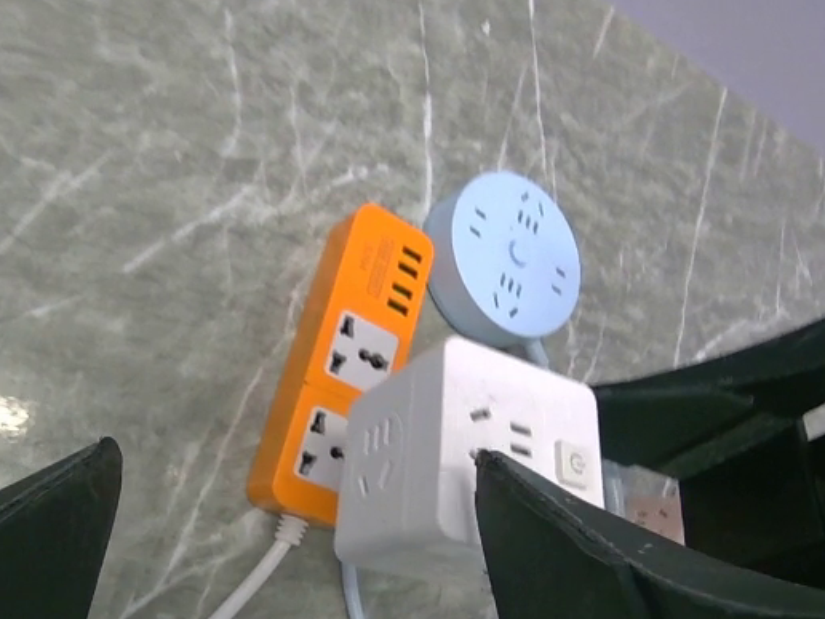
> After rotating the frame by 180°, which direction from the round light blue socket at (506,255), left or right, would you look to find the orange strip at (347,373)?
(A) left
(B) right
B
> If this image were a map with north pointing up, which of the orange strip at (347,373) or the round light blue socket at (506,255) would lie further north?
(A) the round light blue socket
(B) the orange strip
A
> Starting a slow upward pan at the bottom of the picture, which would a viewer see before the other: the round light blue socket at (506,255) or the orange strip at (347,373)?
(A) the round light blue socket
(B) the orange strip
B
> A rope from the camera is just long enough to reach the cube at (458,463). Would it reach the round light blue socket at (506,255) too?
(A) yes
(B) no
B
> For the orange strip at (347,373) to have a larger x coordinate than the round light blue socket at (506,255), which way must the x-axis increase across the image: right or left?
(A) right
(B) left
B
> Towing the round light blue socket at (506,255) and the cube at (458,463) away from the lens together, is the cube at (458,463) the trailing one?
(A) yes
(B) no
A
